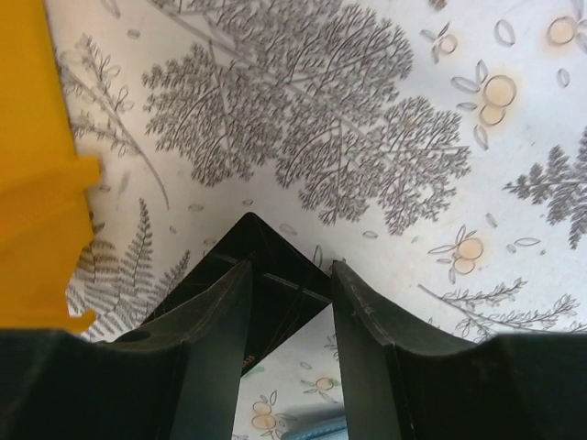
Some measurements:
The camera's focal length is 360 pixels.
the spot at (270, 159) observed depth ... 0.136 m.
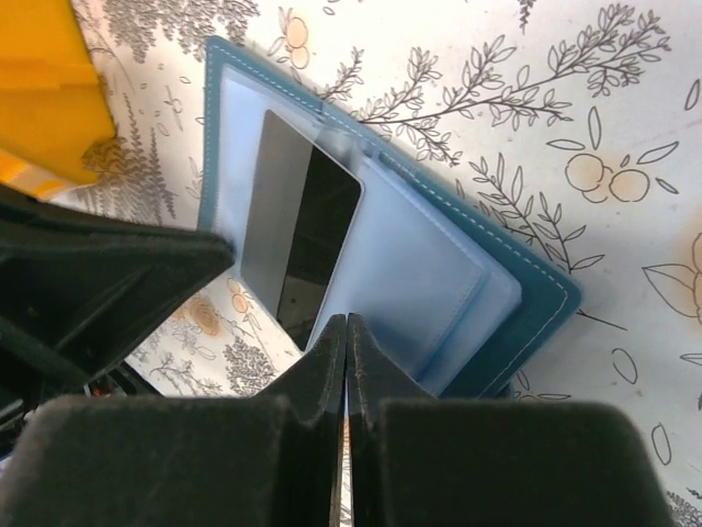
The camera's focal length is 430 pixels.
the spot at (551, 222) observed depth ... 0.117 m.
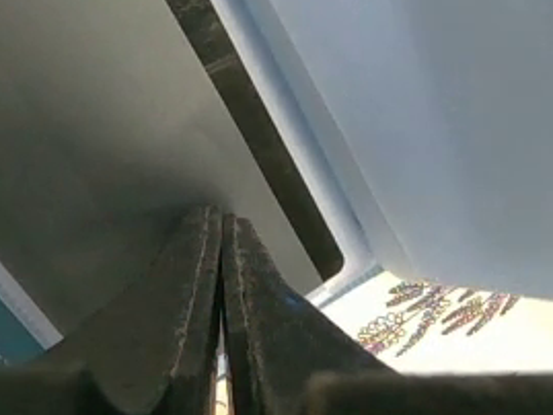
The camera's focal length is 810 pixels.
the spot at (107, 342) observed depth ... 0.087 m.
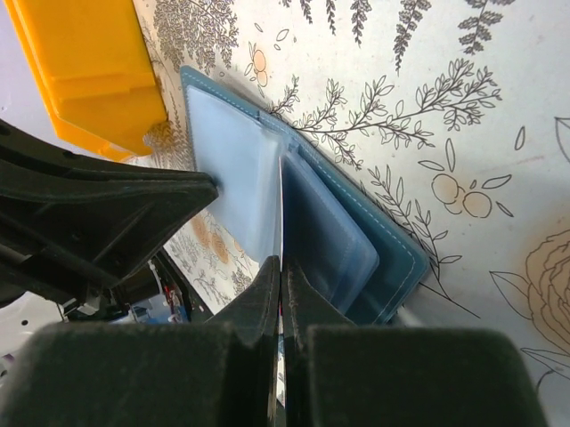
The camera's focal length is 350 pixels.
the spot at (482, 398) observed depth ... 0.030 m.
